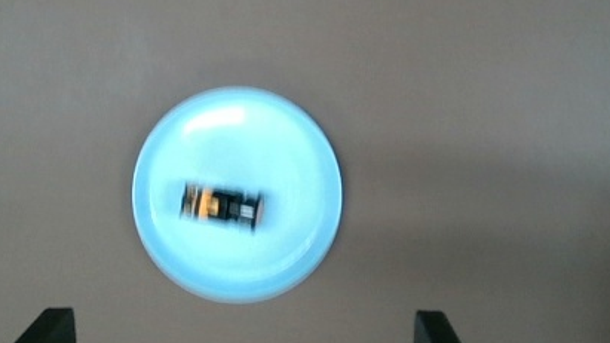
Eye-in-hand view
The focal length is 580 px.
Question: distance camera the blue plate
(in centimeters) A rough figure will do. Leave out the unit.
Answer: 52

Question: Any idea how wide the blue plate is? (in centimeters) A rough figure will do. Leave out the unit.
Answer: 19

